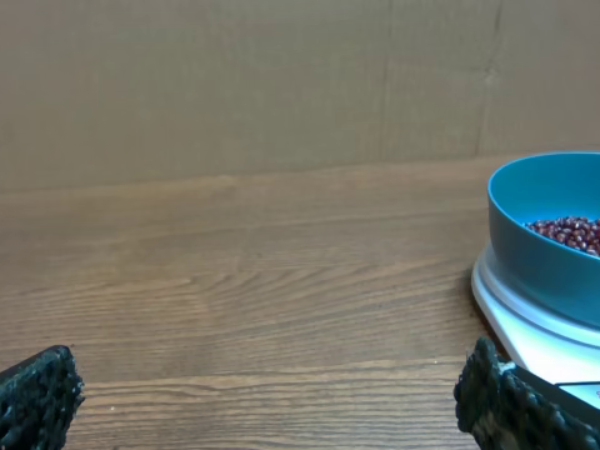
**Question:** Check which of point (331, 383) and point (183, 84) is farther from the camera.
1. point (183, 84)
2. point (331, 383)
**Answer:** 1

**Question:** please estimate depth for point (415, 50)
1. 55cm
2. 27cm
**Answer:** 1

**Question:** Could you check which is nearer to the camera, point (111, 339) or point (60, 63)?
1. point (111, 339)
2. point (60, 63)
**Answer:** 1

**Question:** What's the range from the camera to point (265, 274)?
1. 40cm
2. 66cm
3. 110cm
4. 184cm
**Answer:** 1

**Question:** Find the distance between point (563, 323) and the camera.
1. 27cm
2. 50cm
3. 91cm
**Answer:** 1

